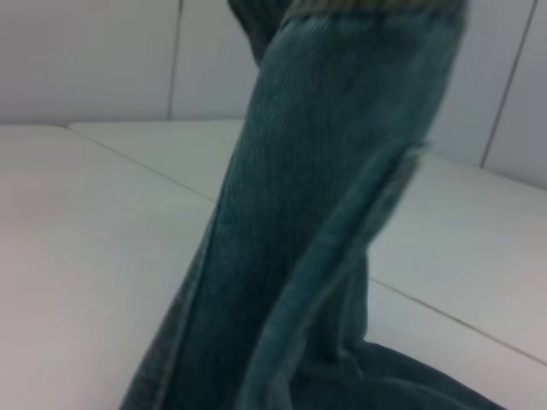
Need depth of the spot at column 164, row 48 from the camera.
1. 47.9 cm 2. 28.2 cm 3. 81.3 cm
3. 81.3 cm
Report the point-to-point distance between the spot at column 201, row 76 and the spot at column 117, row 191.
1. 119.3 cm 2. 41.9 cm 3. 70.7 cm
2. 41.9 cm
What's the extra depth of the spot at column 162, row 36 beyond the spot at column 117, row 191?
1. 28.3 cm 2. 91.7 cm 3. 50.9 cm 4. 165.0 cm
1. 28.3 cm
does the camera sit more than 40 cm from the spot at column 224, row 40
1. No 2. Yes
2. Yes
